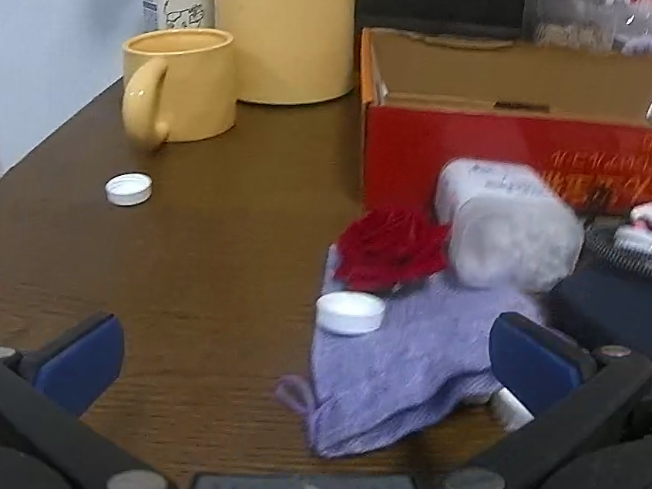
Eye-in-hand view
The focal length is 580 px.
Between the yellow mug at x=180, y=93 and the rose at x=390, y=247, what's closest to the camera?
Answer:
rose
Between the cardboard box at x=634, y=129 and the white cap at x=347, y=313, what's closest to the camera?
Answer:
white cap
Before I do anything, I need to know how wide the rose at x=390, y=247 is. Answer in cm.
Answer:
5.3
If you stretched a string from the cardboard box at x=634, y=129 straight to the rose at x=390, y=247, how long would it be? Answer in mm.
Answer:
189
